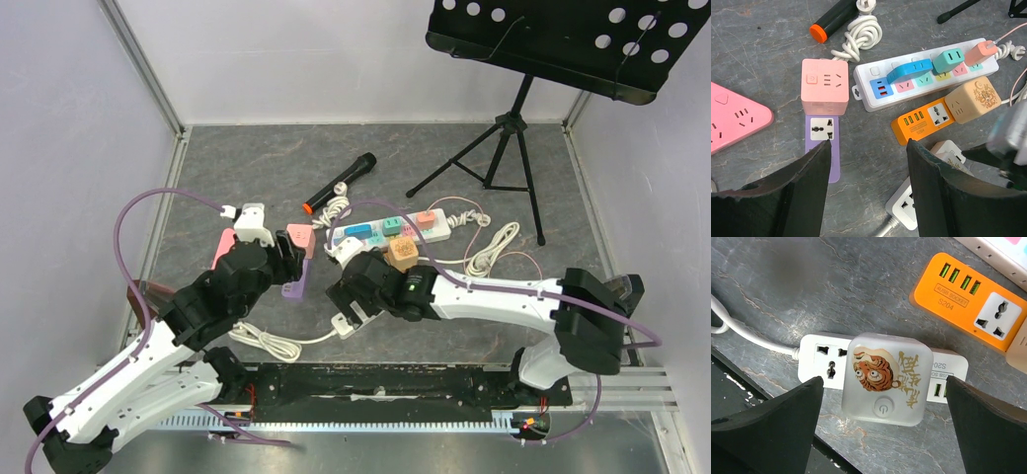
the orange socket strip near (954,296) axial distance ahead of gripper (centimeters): 8
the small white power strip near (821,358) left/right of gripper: left
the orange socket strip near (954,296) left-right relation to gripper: right
